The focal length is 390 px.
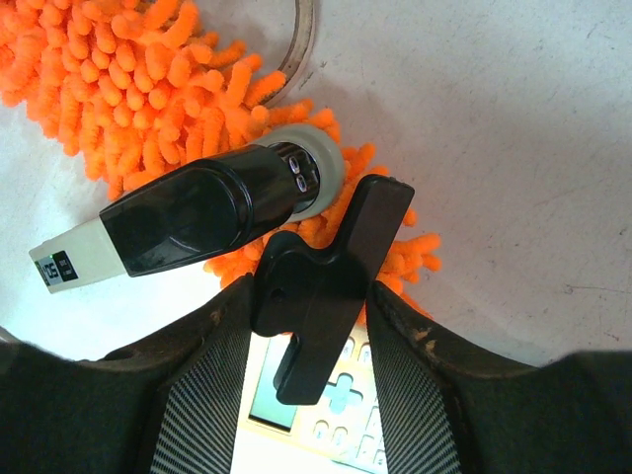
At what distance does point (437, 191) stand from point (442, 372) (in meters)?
0.135

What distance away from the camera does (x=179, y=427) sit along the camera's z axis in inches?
2.80

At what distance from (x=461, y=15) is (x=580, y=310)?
0.152m

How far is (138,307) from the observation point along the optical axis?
0.217 m

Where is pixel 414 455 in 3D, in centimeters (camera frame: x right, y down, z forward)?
(2.2, 4.8, 8.6)

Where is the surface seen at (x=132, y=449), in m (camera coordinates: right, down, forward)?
(-0.027, 0.031, 0.058)

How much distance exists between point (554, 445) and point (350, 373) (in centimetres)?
15.8

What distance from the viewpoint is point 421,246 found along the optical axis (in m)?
0.160

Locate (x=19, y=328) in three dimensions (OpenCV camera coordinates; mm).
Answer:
(-175, 51, 229)

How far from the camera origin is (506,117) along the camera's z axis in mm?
183

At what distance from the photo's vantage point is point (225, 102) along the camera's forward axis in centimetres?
16.1

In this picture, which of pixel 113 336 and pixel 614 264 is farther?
pixel 113 336

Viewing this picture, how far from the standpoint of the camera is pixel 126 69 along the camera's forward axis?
0.156 meters

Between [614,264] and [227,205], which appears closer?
[227,205]

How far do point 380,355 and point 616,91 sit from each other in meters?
0.165

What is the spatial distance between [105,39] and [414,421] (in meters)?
0.175

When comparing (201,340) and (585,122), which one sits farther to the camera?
(585,122)

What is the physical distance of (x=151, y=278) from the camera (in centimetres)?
21.4

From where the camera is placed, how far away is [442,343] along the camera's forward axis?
3.47 inches

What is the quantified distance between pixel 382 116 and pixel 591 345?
15.2cm

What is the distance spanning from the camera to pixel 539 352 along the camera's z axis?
194 millimetres

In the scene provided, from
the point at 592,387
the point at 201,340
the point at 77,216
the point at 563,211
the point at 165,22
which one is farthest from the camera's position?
the point at 77,216

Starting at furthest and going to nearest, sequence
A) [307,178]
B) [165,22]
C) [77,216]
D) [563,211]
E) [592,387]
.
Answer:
[77,216] → [563,211] → [165,22] → [307,178] → [592,387]
